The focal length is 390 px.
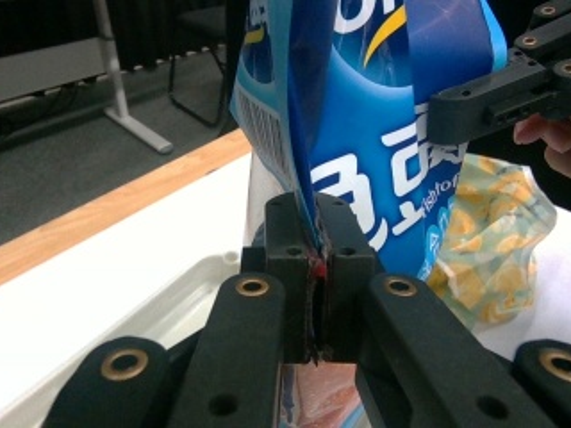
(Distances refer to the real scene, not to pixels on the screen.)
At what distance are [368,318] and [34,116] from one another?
214.6cm

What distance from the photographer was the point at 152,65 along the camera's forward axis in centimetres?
230.0

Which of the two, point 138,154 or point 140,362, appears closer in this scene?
point 140,362

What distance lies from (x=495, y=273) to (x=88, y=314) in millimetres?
374

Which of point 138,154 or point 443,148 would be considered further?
point 138,154

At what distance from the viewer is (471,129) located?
0.151 m

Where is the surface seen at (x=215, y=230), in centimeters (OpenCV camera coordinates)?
(-8.3, 2.0, 45.3)

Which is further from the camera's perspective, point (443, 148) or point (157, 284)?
point (157, 284)

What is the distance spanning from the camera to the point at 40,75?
152.1 cm

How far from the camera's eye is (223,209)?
0.482m

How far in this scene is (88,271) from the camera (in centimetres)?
38.8

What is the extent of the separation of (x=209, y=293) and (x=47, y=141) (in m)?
1.658

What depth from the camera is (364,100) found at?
0.113 meters

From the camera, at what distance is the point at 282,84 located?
8.3cm

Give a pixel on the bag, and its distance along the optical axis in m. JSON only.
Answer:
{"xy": [363, 134], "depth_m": 0.118}

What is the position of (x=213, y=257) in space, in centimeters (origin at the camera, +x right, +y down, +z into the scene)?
(-7.0, 4.2, 37.1)

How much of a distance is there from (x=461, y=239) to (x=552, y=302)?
4.41 inches

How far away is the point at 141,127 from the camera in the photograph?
1.747 meters
